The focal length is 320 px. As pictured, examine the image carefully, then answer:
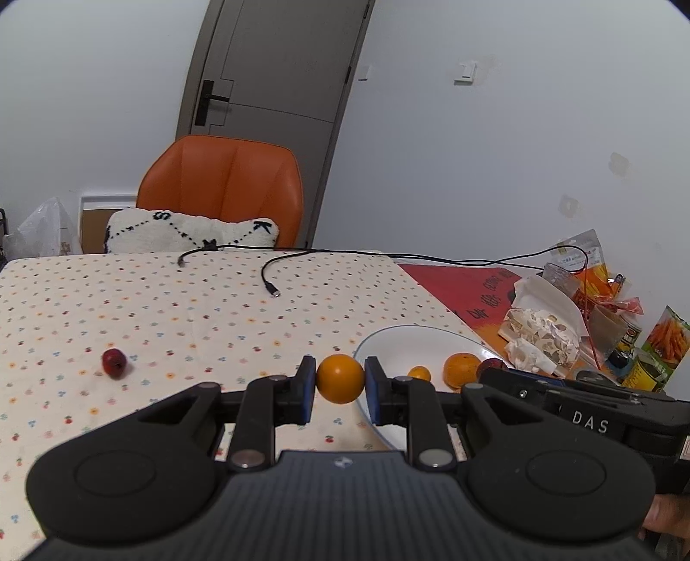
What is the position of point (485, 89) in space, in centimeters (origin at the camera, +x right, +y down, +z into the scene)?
(50.0, -69.4, 88.5)

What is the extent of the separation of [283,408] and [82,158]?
172.3 cm

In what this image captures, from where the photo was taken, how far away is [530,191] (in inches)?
31.93

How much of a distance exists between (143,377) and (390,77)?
5.158 feet

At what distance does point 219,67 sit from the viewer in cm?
120.7

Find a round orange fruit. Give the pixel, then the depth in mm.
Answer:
(340,382), 134 mm

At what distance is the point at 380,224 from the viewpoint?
1.43 meters

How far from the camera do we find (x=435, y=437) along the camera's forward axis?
0.07 meters

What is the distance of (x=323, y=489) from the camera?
0.168 ft

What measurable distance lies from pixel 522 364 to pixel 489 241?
67.1 cm

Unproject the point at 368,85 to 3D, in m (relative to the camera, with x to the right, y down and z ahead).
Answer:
(0.136, -1.061, 1.435)

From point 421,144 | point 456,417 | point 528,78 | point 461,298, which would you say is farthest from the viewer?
point 421,144

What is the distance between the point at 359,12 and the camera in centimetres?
133.3

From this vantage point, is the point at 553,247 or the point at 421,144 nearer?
the point at 553,247

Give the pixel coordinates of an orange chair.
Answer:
(224, 186)

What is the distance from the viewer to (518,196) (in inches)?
33.45

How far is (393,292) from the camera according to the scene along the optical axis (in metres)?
0.52

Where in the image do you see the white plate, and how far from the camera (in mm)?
(414, 335), 349 mm

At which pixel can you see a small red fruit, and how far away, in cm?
(114, 364), 21.8 cm

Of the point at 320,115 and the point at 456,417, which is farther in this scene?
the point at 320,115

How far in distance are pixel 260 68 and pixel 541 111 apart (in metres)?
1.30
